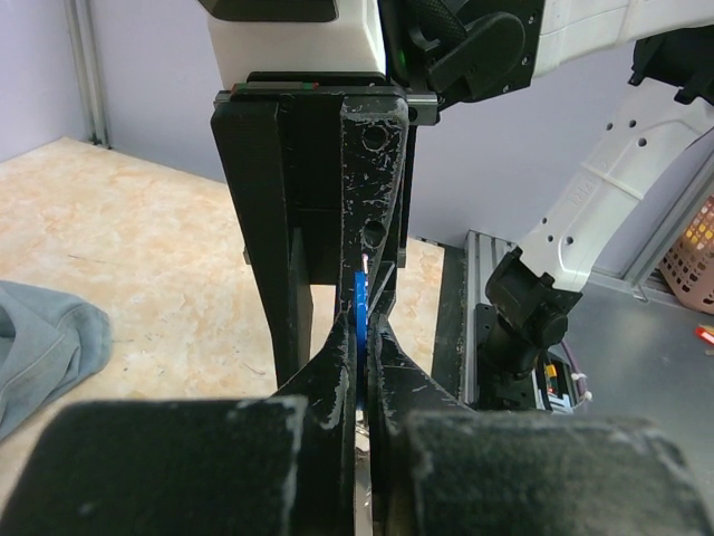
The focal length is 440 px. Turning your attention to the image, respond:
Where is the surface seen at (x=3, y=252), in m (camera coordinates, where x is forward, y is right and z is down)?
(0.519, -0.433, -0.019)

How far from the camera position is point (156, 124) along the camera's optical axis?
2.642 feet

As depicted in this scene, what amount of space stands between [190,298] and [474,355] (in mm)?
355

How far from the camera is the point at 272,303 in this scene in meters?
0.157

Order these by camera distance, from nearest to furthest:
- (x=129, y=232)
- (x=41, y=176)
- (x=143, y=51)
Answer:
(x=129, y=232), (x=41, y=176), (x=143, y=51)

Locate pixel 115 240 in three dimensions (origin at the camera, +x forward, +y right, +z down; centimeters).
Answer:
(57.9, -33.1, -3.8)

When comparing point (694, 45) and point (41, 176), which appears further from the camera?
point (41, 176)

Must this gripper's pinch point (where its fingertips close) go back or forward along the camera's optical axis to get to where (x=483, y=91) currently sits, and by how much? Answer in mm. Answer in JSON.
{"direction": "forward", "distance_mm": 79}

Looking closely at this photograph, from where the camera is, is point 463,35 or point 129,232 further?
point 129,232

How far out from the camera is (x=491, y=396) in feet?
1.594

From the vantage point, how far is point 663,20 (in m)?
0.276

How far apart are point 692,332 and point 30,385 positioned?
857mm

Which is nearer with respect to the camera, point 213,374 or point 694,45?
point 694,45

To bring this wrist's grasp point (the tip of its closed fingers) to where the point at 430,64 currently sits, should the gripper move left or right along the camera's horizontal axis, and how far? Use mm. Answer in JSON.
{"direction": "right", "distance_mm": 32}

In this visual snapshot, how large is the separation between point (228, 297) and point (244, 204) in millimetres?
414

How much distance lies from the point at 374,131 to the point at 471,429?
0.114 m

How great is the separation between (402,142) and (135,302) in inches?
18.25

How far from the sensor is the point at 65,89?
29.38 inches

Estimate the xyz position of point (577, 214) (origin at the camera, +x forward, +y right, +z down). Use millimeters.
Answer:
(403, 200, -50)

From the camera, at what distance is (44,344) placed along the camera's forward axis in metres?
0.369

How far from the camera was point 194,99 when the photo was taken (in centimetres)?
76.3

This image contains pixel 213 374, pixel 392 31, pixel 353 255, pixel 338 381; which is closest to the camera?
pixel 338 381

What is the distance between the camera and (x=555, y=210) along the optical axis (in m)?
0.423

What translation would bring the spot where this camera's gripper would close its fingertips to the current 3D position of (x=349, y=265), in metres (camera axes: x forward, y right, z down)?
(0.003, -0.005, -0.020)

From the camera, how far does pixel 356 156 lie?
0.455 ft

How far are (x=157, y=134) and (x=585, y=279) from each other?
0.765m

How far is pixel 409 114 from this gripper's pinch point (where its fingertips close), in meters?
0.075
